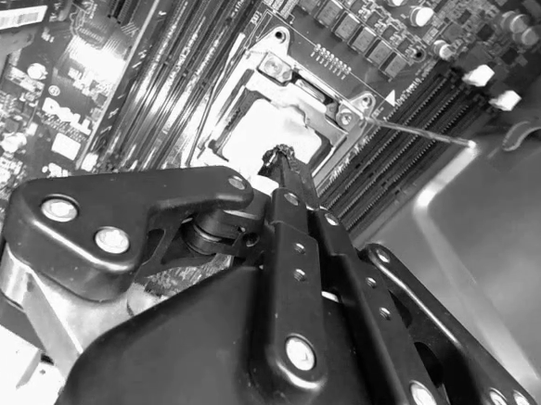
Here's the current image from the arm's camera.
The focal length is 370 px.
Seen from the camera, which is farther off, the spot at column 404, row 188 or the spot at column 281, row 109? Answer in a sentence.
The farther one is the spot at column 404, row 188.
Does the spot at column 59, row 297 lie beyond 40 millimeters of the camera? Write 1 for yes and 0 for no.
1
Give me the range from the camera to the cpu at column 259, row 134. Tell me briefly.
Estimated at 195 millimeters.
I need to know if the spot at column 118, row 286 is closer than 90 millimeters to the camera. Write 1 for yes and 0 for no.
1
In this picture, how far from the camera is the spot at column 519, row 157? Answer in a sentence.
The camera is 182 millimeters from the spot at column 519, row 157.
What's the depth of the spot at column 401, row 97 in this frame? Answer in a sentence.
I'd estimate 194 millimeters.
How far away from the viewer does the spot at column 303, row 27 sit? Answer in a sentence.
It's about 176 millimeters away.
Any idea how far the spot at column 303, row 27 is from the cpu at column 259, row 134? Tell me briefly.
About 56 millimeters, straight-line.
